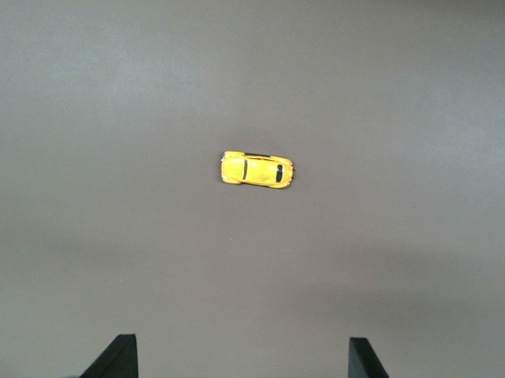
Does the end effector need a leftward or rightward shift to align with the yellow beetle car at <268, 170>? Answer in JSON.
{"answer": "right"}
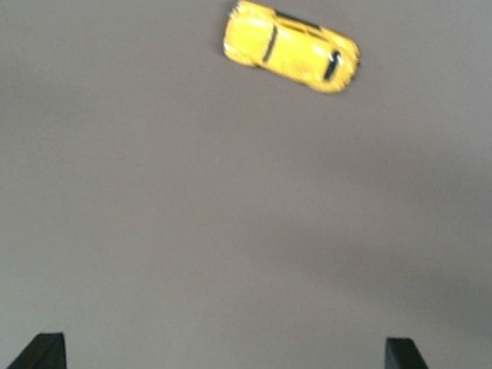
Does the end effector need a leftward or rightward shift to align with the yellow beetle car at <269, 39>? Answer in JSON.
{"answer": "right"}
